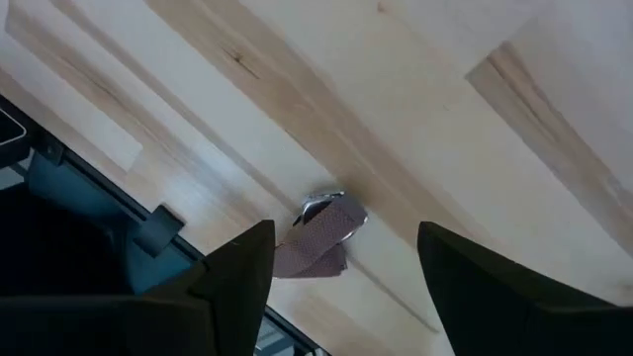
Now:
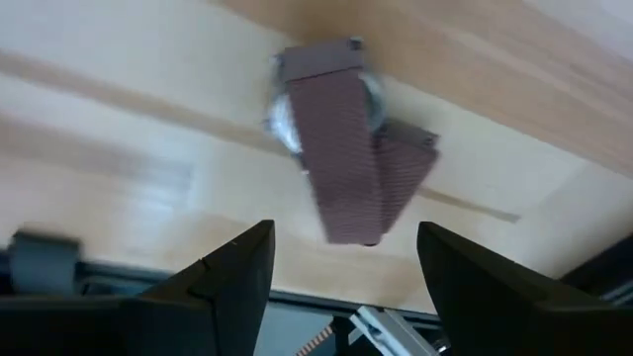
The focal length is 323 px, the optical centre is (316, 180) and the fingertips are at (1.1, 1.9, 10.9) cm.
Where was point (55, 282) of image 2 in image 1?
[157, 239]
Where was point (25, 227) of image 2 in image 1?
[166, 204]
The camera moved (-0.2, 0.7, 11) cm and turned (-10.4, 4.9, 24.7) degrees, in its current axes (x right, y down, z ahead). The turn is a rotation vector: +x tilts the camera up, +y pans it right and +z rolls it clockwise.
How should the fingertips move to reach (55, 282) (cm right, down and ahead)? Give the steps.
Same point in image 1: (157, 239)
Lens distortion: small
Without the rotation = (157, 239) rotated by (10.4, -4.9, -24.7) degrees = (156, 250)
Parallax in x = 156 - 55 = 101 px
Pixels from centre = 156 - 316 = -160 px
Depth = (focal length * move right - pixels from centre * move ahead) / parallax = (323 * (-0.2) - (-160) * 11) / 101 = (-64.6 - (-1760)) / 101 = 1695.4 / 101 = 16.8 cm
Right of the camera: about -13.7 cm
Down from the camera: about 5.4 cm
Offset = (right, down, depth) - fingertips = (-13.7, 5.4, 16.8) - (1.1, 1.9, 10.9) = (-14.8, 3.5, 5.9) cm
Would the fingertips close on that exact spot? no
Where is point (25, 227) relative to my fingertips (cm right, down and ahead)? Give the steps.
Same point in image 1: (166, 204)
Lens distortion: small
Without the rotation = (166, 204) rotated by (10.4, -4.9, -24.7) degrees = (147, 215)
Parallax in x = 147 - 25 = 122 px
Pixels from centre = 147 - 316 = -169 px
Depth = (focal length * move right - pixels from centre * move ahead) / parallax = (323 * (-0.2) - (-169) * 11) / 122 = (-64.6 - (-1859)) / 122 = 1794.4 / 122 = 14.7 cm
Right of the camera: about -13.4 cm
Down from the camera: about 2.2 cm
Offset = (right, down, depth) - fingertips = (-13.4, 2.2, 14.7) - (1.1, 1.9, 10.9) = (-14.5, 0.3, 3.8) cm
Would the fingertips close on that exact spot? no
